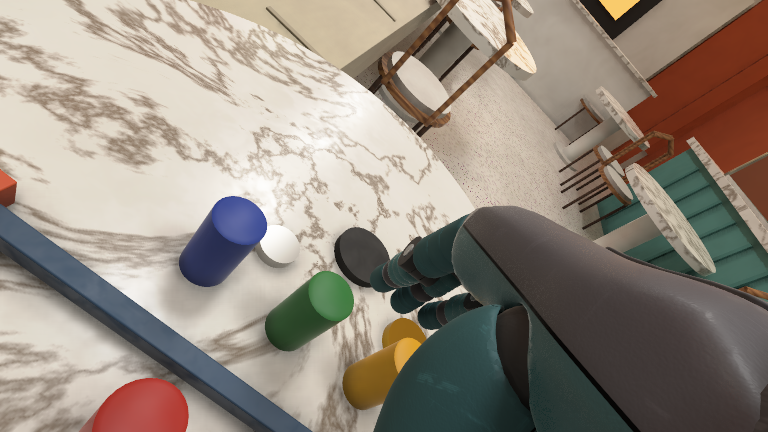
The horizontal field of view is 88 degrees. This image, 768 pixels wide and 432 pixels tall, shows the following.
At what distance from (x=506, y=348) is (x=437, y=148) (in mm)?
2757

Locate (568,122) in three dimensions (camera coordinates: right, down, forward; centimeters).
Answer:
(251.6, -127.5, 543.2)

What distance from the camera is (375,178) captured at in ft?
2.48

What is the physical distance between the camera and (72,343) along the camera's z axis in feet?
1.12

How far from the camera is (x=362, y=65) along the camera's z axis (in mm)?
1482

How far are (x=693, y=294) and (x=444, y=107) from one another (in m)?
1.72

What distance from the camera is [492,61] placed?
154.5 centimetres

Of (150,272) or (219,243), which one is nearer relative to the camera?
(219,243)

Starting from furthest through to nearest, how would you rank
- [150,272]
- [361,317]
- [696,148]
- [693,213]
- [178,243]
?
[696,148] → [693,213] → [361,317] → [178,243] → [150,272]

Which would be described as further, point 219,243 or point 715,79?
point 715,79

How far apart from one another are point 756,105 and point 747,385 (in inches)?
285.09

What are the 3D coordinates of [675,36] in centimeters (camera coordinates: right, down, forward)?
(382.8, -235.7, 523.0)

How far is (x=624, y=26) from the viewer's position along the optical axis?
5.31m

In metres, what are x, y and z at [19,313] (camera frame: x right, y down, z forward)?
(-0.302, 0.081, 0.330)

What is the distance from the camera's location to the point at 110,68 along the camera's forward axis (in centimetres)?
51.0

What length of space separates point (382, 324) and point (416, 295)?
1.299 ft

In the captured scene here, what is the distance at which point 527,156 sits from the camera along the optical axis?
3.96m

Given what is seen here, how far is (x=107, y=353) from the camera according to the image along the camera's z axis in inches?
13.91

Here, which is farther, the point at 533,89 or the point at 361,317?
the point at 533,89

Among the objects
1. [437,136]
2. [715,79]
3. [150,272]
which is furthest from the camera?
[715,79]

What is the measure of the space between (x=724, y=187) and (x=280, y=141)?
4052 mm

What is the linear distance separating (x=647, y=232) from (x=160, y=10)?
3.29 metres

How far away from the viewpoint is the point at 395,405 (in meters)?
0.09
